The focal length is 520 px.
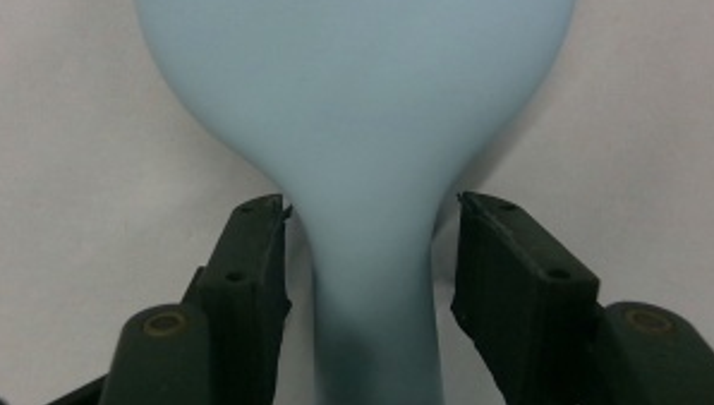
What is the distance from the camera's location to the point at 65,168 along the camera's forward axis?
0.113 metres

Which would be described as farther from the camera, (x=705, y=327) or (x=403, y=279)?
(x=705, y=327)

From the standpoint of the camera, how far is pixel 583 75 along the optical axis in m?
0.118

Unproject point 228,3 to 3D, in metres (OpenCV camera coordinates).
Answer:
(-0.018, -0.029, 0.073)

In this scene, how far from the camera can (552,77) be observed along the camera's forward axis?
0.385ft

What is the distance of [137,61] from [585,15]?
101 mm

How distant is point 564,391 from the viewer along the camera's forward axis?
70mm

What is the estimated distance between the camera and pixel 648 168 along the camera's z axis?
118mm

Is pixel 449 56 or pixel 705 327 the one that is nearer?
pixel 449 56

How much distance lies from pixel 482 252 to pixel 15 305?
0.102 m

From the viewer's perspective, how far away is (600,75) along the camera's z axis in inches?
4.63

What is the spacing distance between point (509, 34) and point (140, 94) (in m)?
0.080

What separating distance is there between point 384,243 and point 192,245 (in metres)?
0.053

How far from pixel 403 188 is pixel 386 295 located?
0.69 inches

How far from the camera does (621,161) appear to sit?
4.63 inches

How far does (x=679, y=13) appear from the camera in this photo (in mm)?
118

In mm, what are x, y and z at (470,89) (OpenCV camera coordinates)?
(17, -17, 78)

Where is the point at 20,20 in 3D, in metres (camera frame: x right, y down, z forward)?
(-0.077, -0.042, 0.113)

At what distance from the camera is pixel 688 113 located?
0.388 ft

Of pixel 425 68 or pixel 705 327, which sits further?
pixel 705 327

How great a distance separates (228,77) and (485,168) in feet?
0.208
